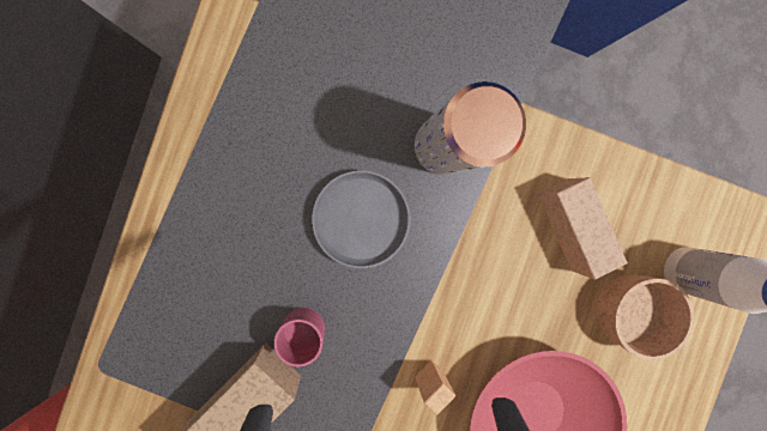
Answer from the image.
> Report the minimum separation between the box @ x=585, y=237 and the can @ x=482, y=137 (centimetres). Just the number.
7
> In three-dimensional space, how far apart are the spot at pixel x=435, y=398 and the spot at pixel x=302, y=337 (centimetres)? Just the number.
13
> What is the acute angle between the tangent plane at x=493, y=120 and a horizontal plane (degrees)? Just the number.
0
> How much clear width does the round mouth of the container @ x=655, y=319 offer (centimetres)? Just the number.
7
